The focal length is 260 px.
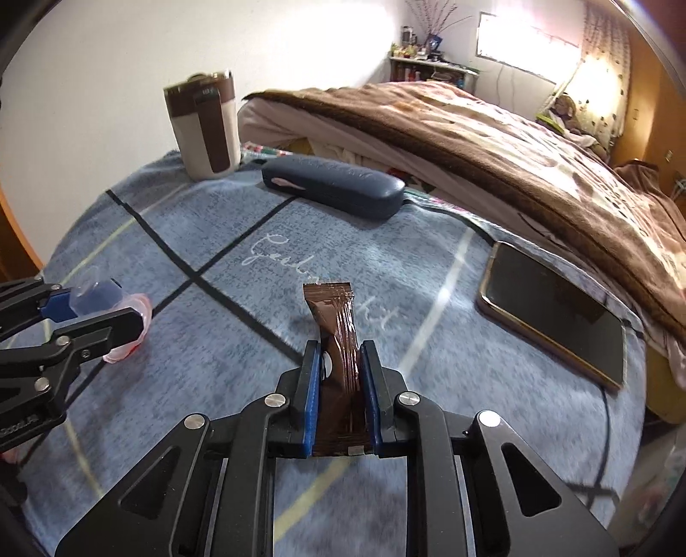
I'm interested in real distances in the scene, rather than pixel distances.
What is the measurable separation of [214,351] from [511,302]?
194 mm

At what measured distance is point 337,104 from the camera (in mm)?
506

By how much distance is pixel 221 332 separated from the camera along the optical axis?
0.491 ft

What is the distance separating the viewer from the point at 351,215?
22.0 cm

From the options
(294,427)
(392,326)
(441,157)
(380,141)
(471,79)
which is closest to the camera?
(294,427)

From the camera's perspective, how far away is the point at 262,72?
1029 millimetres

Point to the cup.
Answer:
(97, 296)

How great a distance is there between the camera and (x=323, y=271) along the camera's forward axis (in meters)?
0.178

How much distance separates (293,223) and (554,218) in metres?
0.462

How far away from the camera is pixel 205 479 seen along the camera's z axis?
5.1cm

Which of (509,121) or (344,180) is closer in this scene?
(344,180)

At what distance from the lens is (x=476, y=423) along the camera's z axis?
63mm

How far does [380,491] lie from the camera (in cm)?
9.3

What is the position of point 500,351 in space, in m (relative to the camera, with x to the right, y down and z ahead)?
(0.100, 0.040, 0.134)

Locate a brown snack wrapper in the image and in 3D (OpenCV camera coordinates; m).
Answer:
(336, 325), at (0.000, 0.018, 0.120)

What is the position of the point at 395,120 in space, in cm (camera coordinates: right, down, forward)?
(12.9, -35.5, 48.0)

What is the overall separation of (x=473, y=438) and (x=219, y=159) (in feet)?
0.978

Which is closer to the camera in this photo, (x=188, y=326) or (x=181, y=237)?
(x=188, y=326)

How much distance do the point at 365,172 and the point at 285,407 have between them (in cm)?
20.7
